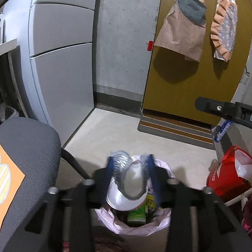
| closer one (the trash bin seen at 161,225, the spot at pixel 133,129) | the trash bin seen at 161,225 |
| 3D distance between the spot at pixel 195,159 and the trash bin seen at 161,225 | 67 centimeters |
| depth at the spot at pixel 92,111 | 107 centimeters |
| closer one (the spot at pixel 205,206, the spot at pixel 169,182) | the spot at pixel 205,206 |
